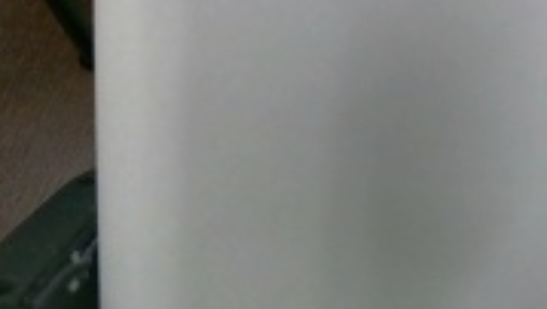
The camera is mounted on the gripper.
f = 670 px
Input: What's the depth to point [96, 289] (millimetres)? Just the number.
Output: 76
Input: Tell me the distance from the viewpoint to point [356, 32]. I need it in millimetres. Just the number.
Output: 50
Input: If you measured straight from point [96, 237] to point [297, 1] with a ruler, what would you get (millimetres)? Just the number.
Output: 41
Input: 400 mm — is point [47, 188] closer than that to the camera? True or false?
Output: true
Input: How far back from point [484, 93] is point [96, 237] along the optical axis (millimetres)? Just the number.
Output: 29
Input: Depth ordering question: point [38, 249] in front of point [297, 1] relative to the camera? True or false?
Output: false
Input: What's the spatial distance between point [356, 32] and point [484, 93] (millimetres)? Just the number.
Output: 11
